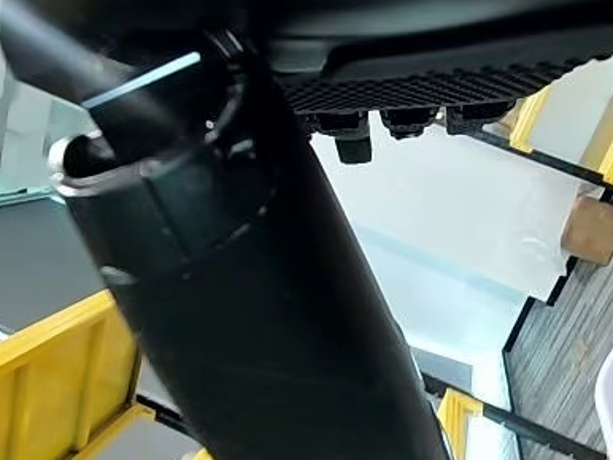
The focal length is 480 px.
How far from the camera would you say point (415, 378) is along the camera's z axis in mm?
84

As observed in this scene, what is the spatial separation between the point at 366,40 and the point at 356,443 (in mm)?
59

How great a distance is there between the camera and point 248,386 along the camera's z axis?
0.232ft

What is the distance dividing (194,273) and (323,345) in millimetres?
21

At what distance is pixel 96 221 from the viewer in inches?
2.54

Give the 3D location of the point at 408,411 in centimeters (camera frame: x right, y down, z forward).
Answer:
(1.7, 3.0, 7.9)

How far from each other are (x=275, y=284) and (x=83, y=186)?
2.7 centimetres

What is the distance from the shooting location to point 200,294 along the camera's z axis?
6.7cm

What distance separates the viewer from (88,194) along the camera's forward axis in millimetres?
63

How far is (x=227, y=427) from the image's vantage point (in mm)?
72

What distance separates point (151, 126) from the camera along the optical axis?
63 mm

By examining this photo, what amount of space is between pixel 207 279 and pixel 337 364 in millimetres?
23

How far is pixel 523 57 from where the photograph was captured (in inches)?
2.51

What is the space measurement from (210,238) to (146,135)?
1.5cm

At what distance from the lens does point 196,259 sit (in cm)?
6.6

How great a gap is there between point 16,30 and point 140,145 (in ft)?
0.06

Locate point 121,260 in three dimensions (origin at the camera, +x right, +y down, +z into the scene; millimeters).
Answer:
(-24, 4, 66)

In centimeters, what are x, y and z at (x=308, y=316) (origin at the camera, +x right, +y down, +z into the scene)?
(0.1, 1.3, 7.0)
